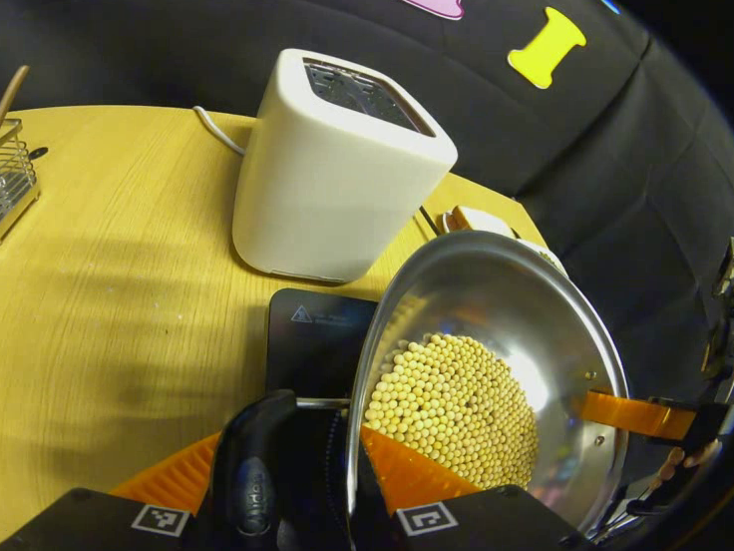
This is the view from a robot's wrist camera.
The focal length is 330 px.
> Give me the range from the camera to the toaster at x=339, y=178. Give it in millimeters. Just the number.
189
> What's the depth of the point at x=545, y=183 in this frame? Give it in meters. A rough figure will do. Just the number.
0.81
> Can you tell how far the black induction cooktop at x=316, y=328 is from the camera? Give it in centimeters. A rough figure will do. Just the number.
21
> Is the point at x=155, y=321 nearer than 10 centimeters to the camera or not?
No.
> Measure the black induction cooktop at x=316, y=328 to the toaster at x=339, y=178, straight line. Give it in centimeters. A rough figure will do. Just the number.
11
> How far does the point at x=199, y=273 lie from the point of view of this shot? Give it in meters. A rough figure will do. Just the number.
0.24
